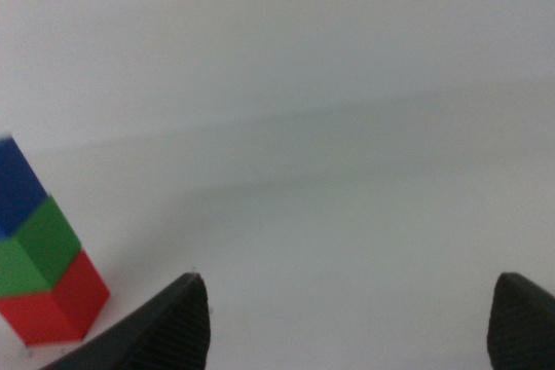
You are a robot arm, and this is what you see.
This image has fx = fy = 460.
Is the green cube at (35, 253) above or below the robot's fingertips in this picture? Above
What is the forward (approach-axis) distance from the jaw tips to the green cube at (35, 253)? 18.7 cm
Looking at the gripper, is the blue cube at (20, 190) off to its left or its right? Left
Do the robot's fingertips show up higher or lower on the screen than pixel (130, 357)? Higher
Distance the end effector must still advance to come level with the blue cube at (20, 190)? 19.6 cm
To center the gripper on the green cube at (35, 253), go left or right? Left
